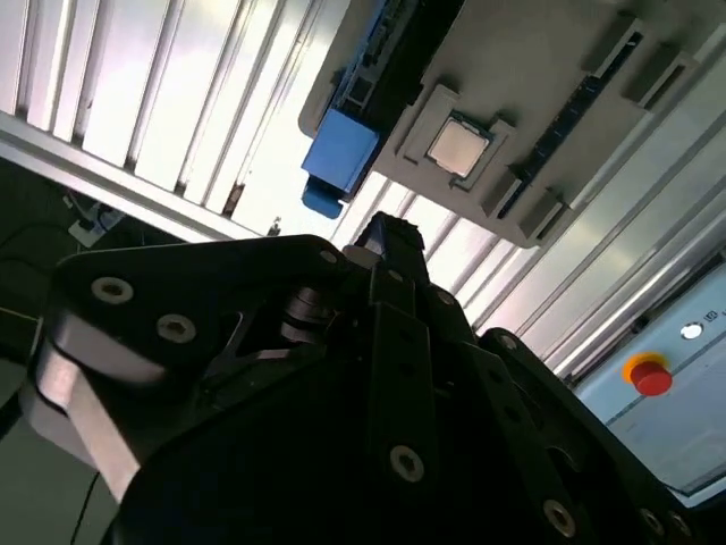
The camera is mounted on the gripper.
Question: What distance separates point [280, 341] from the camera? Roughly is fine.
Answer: 109 millimetres

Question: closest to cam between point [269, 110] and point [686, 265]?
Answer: point [269, 110]

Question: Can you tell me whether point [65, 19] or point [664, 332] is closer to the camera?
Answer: point [65, 19]

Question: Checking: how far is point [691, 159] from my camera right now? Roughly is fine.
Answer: 328 millimetres

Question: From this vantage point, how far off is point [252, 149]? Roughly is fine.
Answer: 338 millimetres

